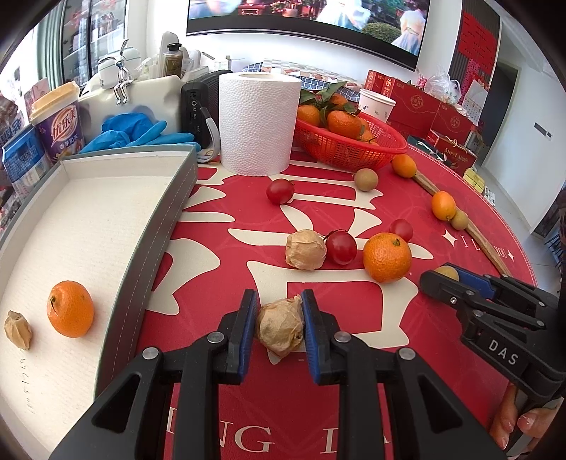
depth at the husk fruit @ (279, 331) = 9.6 cm
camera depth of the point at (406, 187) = 24.5 cm
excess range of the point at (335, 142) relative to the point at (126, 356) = 11.8 cm
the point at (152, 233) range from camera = 11.3 cm
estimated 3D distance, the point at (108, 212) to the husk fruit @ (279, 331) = 17.9 cm
